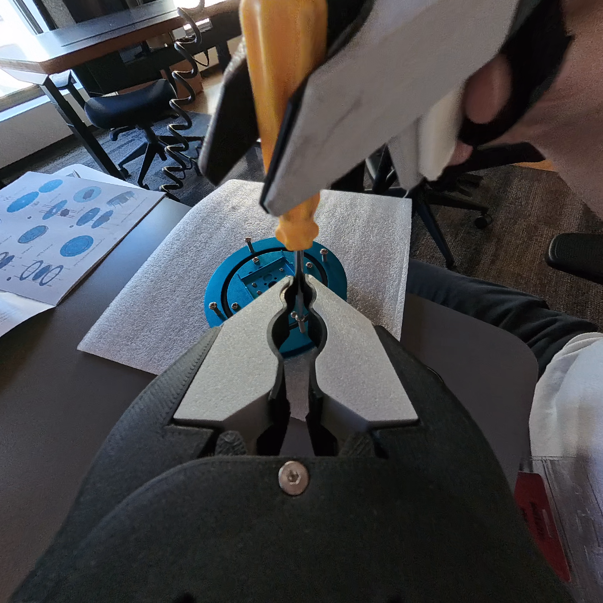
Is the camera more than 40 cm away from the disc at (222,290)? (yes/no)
no
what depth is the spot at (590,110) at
It's 10.5 cm away.
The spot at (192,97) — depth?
The depth is 183.0 cm.
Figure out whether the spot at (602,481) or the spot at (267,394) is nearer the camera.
Looks like the spot at (267,394).
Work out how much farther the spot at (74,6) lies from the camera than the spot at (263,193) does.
My estimate is 135.2 cm.
